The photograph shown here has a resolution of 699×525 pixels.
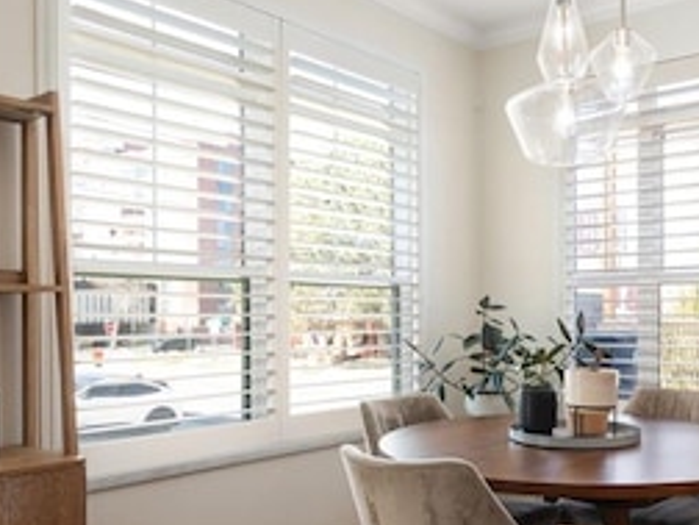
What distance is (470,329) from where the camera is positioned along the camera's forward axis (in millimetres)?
4429

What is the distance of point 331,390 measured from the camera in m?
3.73

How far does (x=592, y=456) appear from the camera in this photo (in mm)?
2087

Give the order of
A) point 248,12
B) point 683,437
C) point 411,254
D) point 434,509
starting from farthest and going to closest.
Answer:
1. point 411,254
2. point 248,12
3. point 683,437
4. point 434,509

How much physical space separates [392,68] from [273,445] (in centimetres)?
189

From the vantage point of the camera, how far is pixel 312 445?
3.58 m

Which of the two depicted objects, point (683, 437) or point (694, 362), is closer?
point (683, 437)

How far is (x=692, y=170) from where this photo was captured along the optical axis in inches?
143

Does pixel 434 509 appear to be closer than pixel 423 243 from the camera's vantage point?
Yes

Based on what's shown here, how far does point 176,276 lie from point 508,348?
1.64 m

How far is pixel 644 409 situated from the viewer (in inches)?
116

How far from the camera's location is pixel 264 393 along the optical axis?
3.43 m

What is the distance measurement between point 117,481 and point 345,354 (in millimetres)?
1213

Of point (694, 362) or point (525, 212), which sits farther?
point (525, 212)

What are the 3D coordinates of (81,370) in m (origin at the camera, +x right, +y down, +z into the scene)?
(-0.86, 0.36, 2.90)

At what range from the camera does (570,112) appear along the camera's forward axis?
2.31 metres

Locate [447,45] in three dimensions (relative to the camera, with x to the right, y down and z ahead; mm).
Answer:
(549, -1162, 4415)

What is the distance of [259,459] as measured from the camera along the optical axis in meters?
3.39

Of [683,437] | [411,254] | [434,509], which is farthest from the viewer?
[411,254]

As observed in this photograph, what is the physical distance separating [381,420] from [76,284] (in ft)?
3.62

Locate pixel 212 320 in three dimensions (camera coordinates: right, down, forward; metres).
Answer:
(-0.50, 0.23, 3.26)

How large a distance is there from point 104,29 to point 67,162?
1.60 feet

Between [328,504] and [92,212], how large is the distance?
163 cm
